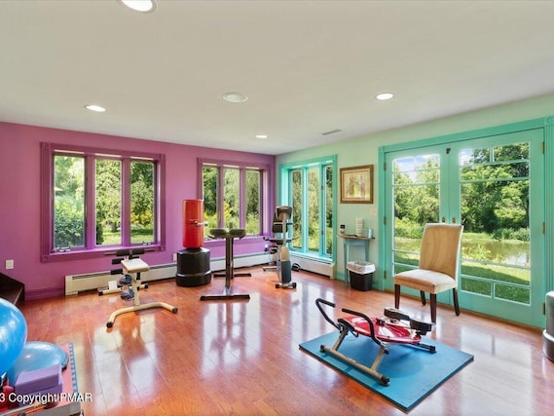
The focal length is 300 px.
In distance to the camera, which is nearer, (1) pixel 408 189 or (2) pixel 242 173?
(1) pixel 408 189

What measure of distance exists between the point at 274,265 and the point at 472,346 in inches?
161

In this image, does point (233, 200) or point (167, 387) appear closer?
point (167, 387)

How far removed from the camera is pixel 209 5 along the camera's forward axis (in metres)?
1.69

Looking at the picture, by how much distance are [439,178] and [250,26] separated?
3273 millimetres

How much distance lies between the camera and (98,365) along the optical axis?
2.50 m

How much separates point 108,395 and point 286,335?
161 cm

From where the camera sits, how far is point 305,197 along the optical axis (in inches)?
253

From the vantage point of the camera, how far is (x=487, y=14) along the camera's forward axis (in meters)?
1.75

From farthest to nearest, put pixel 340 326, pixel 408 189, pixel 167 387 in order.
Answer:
1. pixel 408 189
2. pixel 340 326
3. pixel 167 387

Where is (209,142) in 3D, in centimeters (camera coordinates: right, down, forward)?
(-124, -120, 548)

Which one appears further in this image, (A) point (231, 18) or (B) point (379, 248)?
(B) point (379, 248)

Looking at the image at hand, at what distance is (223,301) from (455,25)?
12.8 ft

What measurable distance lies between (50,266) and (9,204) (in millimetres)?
1023

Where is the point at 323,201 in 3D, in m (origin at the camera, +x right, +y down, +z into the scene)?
(0.96, -0.14, 6.03)

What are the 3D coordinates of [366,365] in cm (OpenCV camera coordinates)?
(74, 130, 243)

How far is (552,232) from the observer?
9.97 feet

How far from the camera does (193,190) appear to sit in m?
5.73

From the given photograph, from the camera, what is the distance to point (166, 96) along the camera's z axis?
3137 mm

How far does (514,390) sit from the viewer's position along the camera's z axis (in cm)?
212

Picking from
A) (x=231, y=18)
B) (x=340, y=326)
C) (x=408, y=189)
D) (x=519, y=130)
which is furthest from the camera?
(x=408, y=189)

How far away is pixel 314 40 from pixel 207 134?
314 centimetres

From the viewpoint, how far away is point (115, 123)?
4.16 metres
